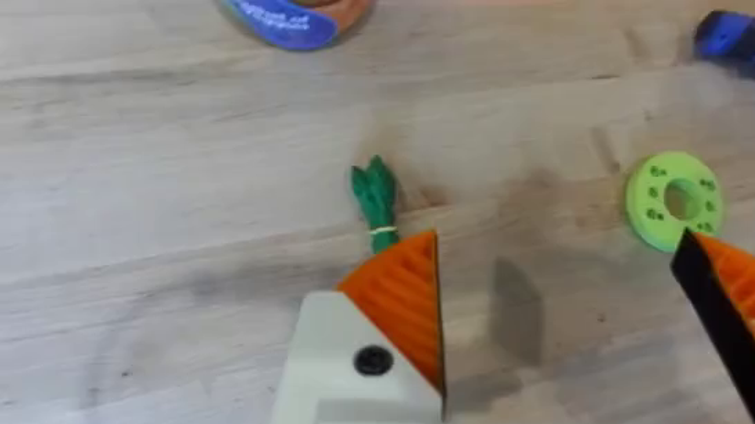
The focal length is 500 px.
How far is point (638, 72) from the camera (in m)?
0.509
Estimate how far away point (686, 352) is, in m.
0.461
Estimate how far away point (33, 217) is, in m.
0.354
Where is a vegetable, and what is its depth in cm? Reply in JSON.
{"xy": [375, 202], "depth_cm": 41.1}
